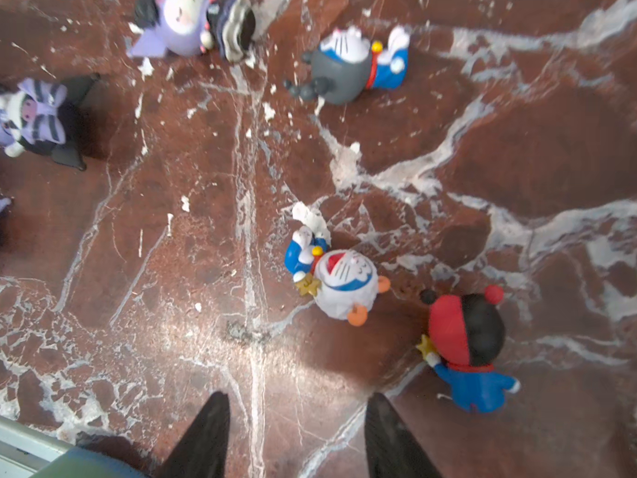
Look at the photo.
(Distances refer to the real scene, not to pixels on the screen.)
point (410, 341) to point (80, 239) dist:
199 mm.
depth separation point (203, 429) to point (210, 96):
95 mm.
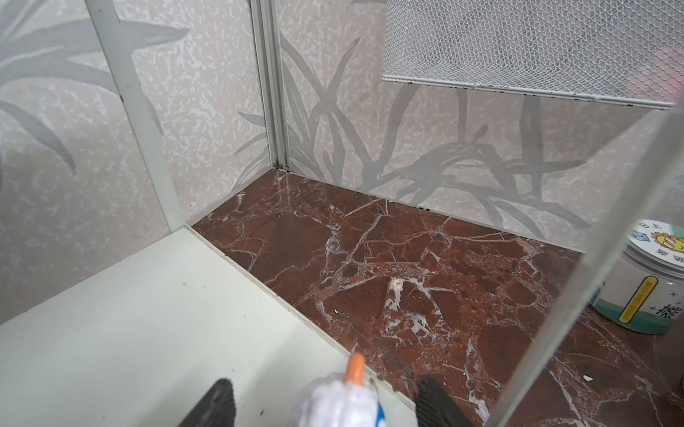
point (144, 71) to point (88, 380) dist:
410 mm.
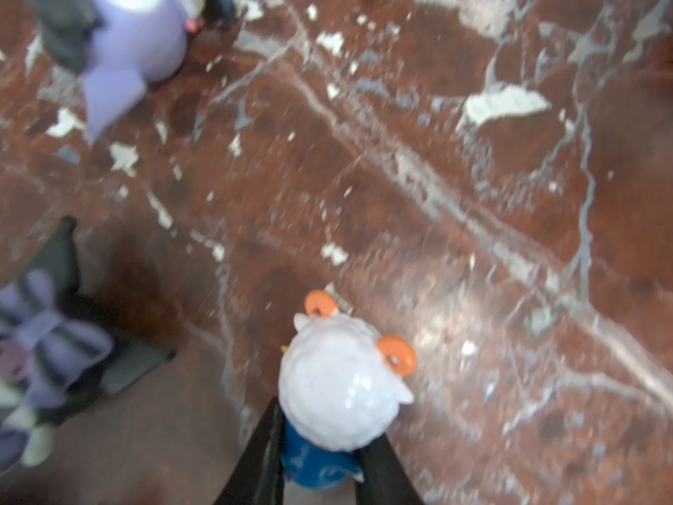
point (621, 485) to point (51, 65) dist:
242 mm.
